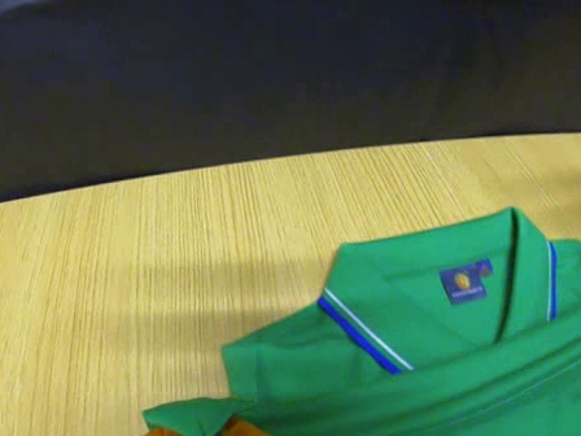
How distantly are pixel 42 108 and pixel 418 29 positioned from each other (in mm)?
272

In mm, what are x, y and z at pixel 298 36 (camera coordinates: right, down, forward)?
(11, -135, 250)

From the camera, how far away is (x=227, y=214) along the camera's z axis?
0.316m

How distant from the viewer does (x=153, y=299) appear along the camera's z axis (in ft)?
0.859

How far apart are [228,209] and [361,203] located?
103 mm

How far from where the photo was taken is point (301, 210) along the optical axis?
318 mm

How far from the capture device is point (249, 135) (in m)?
0.320

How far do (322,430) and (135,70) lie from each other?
27.0cm

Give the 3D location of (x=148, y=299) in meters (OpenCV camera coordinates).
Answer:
(-0.095, 0.062, 0.262)

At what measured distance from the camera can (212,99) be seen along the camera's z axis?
0.281 metres

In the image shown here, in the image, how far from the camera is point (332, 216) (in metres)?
0.314

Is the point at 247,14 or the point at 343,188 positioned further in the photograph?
the point at 343,188

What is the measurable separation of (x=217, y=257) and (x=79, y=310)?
107 millimetres

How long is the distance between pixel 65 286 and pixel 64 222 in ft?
0.238

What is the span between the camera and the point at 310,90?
291mm

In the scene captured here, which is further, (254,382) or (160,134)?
(160,134)

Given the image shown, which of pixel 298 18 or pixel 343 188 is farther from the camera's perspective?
pixel 343 188

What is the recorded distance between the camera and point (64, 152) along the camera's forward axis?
0.935 feet

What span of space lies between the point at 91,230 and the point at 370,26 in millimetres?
270

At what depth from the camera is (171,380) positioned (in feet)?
0.725

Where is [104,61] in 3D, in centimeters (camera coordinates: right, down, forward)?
(-11.5, -11.8, 23.2)
